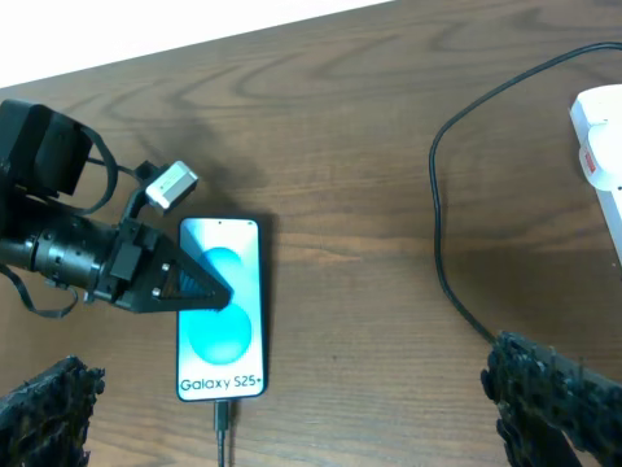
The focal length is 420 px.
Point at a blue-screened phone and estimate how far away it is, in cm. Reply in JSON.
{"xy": [220, 336], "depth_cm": 36.1}
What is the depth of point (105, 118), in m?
0.594
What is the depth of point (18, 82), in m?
0.699
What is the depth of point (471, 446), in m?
0.301
